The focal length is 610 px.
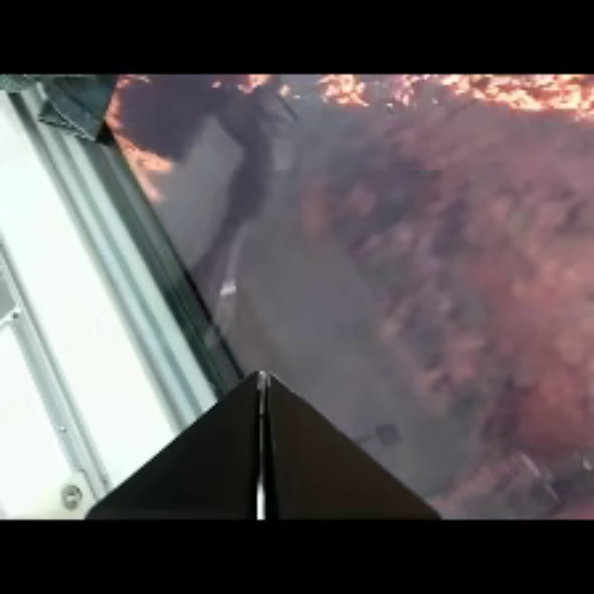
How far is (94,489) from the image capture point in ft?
1.471

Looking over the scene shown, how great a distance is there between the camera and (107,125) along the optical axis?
484 mm
